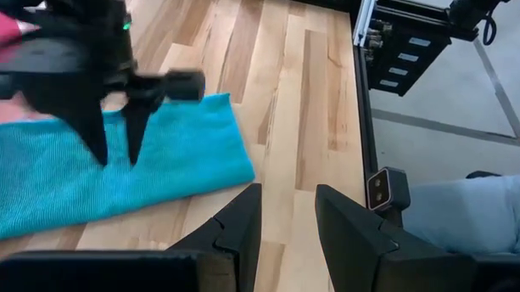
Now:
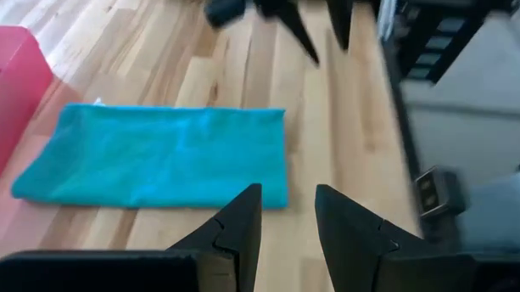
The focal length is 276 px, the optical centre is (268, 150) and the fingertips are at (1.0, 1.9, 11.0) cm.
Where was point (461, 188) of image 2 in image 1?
[408, 187]
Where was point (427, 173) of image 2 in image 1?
[380, 173]
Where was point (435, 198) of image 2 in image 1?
[383, 194]
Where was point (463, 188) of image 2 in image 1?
[409, 187]
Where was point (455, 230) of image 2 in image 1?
[401, 224]
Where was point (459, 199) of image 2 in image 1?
[406, 196]
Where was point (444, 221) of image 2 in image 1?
[391, 215]
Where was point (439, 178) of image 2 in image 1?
[391, 178]
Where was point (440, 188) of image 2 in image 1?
[391, 186]
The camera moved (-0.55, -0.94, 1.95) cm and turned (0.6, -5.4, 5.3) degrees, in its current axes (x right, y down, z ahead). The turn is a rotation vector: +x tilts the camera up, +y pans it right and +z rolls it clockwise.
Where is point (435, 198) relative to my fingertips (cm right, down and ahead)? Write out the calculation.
In image 1: (383, 194)
Lens distortion: small
Without the rotation = (383, 194) rotated by (-0.6, 5.4, -5.3) degrees = (419, 186)
Shift in x = 419 - 435 = -16 px
Pixels from centre = 419 - 268 = 151 px
Depth = (focal length * move right - pixels from centre * move ahead) / shift = (276 * (-0.55) - 151 * 1.95) / (-16) = (-151.8 - 294.45) / (-16) = -446.25 / (-16) = 27.9 cm
Right of the camera ~ 17.1 cm
Down from the camera ~ 4.9 cm
Offset = (right, down, depth) - fingertips = (17.1, 4.9, 27.9) - (1.0, 1.9, 11.0) = (16.1, 3.0, 16.9) cm
Between the fingers? no
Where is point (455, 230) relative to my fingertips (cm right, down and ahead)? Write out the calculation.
In image 1: (401, 224)
Lens distortion: small, but the point shifts too little to triangulate reliably
Depth by eye ~ 26.8 cm
Right of the camera ~ 18.5 cm
Down from the camera ~ 7.9 cm
Offset = (right, down, depth) - fingertips = (18.5, 7.9, 26.8) - (1.0, 1.9, 11.0) = (17.5, 6.0, 15.8) cm
Between the fingers? no
